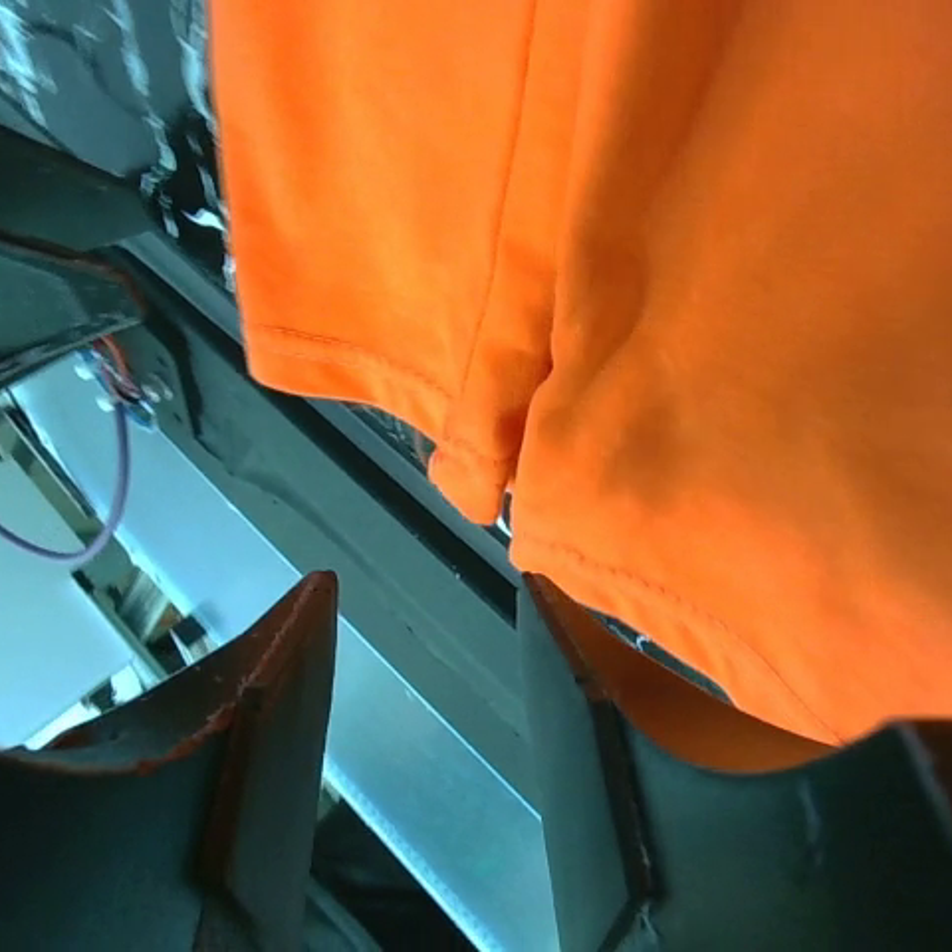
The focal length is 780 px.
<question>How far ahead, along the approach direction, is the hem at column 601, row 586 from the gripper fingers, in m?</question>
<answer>0.016 m</answer>
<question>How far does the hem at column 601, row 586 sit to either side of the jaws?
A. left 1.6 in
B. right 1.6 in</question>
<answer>B. right 1.6 in</answer>
